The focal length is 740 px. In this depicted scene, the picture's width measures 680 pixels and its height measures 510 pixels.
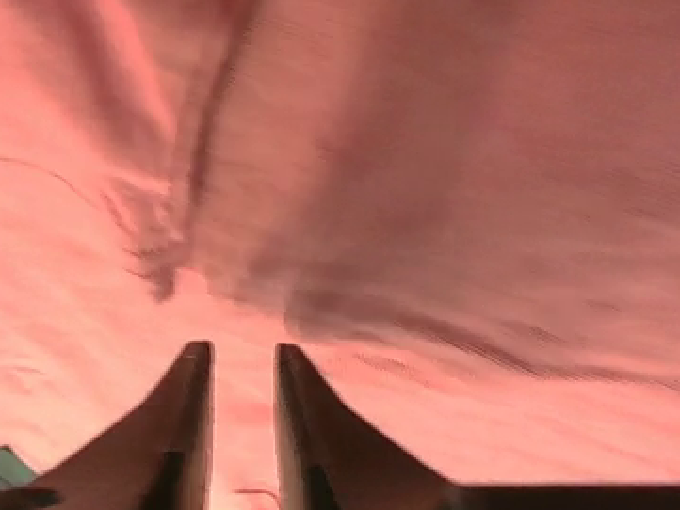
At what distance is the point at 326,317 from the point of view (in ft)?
0.47

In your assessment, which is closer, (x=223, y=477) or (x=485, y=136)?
(x=485, y=136)

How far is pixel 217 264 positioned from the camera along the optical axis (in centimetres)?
14.2

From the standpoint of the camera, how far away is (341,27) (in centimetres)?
8.4

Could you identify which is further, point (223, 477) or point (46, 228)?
point (223, 477)

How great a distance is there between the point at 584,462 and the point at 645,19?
11.0 cm

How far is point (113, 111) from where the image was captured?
0.11m

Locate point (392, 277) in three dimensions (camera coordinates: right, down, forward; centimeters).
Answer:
(0.8, 0.4, 12.5)

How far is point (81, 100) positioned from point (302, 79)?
3.9 centimetres

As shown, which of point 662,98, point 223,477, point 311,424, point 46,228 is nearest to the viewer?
point 662,98

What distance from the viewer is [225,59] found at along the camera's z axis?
9.5 centimetres

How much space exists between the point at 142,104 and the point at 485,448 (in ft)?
0.36

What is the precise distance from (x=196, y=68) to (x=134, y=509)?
5.9cm

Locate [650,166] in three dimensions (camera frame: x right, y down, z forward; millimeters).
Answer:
(35, -10, 87)

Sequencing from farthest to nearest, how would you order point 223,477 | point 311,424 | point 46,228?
point 223,477, point 46,228, point 311,424

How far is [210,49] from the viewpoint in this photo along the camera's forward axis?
0.311 ft

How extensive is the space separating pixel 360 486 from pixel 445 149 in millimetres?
43

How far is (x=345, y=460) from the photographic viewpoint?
8.7 cm

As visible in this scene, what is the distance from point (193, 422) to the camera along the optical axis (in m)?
0.10

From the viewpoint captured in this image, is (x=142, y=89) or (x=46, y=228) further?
(x=46, y=228)

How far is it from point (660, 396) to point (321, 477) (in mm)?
71

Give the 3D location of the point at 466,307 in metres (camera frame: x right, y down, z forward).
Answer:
(0.021, 0.009, 0.125)

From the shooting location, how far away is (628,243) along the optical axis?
0.10 meters
